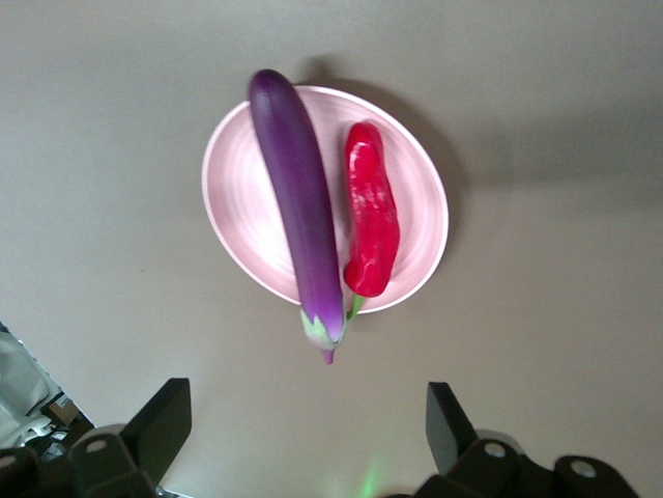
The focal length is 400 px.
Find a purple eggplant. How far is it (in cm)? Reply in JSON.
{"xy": [282, 121], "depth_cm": 23.8}
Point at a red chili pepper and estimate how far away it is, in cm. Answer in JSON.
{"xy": [376, 233], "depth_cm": 28.4}
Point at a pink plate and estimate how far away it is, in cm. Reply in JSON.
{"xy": [240, 201], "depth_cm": 34.5}
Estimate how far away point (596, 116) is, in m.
0.240
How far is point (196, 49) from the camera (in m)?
0.290
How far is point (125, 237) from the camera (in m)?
0.434
